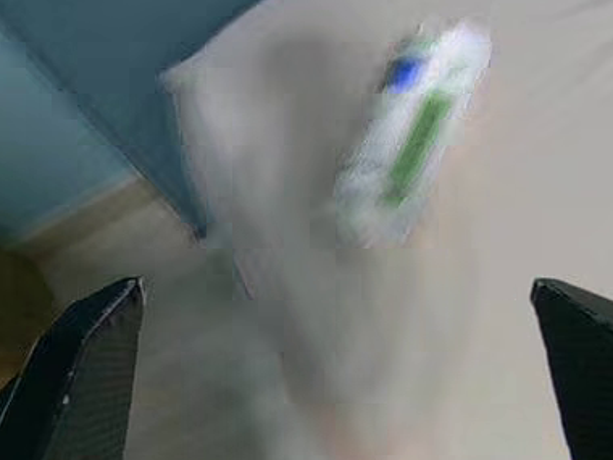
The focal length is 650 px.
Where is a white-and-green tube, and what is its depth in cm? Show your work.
Pixel: (413, 133)
Opposite edges: (369, 115), (444, 149)
Size in pixels = sqrt((444 - 369)**2 + (149 - 115)**2) = 82 px
True size ~ 4.6 cm
Depth = focal length * true size / size in pixels = 650 * 4.6 / 82 = 36.5 cm
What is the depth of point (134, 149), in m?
0.51
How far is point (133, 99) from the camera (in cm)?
46.0
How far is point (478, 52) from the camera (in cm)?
38.3
